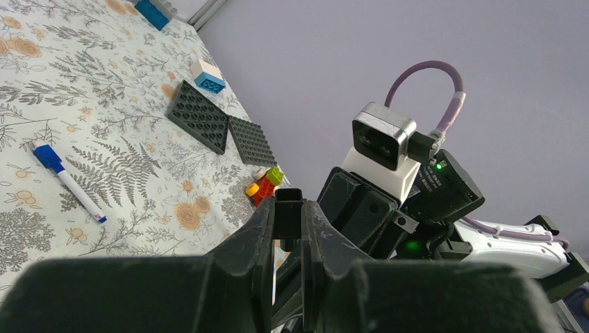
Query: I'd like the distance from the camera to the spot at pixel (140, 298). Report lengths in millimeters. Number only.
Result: 31
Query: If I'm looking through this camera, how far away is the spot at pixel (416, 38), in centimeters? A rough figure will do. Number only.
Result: 68
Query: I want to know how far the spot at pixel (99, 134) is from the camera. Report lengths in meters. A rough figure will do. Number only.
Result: 0.40
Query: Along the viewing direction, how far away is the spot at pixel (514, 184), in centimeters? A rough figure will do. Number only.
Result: 66
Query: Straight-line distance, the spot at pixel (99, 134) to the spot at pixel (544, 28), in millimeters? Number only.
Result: 825
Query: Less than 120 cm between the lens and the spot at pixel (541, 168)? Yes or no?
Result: Yes.
